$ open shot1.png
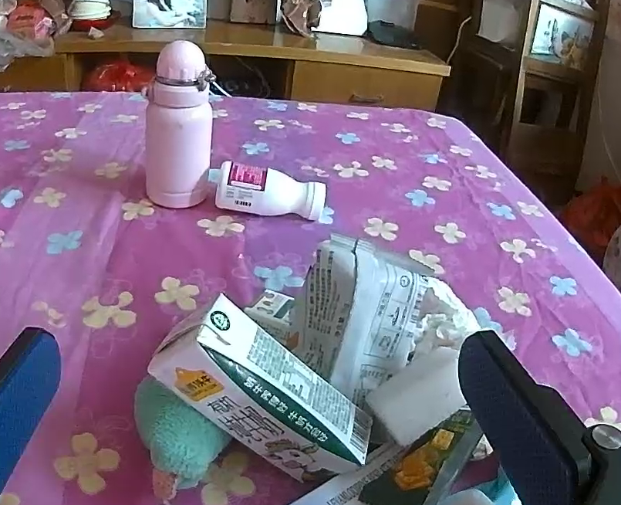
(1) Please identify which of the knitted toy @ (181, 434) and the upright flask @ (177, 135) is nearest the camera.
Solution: knitted toy
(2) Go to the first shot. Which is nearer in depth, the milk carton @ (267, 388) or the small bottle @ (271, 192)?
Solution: milk carton
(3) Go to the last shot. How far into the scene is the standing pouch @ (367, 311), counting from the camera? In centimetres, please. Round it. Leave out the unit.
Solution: 28
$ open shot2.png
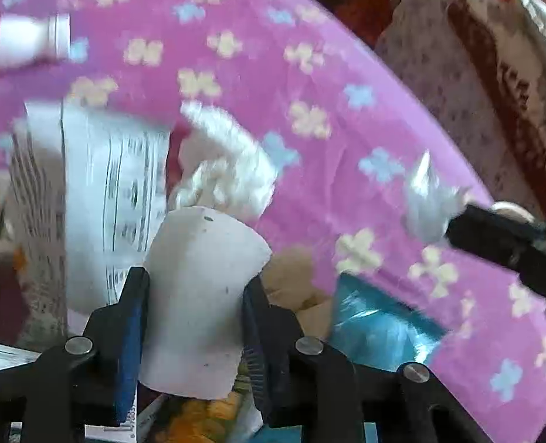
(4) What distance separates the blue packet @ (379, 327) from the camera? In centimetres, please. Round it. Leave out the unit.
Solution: 19
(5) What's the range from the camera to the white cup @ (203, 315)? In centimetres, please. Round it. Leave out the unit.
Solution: 10
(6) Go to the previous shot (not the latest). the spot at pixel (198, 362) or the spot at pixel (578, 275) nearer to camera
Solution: spot at pixel (198, 362)
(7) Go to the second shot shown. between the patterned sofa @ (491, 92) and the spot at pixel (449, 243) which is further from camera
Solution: patterned sofa @ (491, 92)
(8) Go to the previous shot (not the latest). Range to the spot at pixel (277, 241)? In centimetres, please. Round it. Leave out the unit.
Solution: 46
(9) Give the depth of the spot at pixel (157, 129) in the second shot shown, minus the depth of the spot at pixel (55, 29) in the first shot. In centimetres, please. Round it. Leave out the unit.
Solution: -104
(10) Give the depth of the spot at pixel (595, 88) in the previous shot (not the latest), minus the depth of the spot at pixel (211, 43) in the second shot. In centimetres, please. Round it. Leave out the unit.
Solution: 114
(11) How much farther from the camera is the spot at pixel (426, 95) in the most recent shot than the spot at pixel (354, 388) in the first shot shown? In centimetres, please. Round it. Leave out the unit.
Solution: 62
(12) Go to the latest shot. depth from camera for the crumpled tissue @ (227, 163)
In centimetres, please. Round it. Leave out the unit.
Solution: 21
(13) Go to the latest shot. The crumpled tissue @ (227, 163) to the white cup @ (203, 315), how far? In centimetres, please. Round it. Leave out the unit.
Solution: 12
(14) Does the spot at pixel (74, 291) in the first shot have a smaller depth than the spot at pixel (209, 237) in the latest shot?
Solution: No
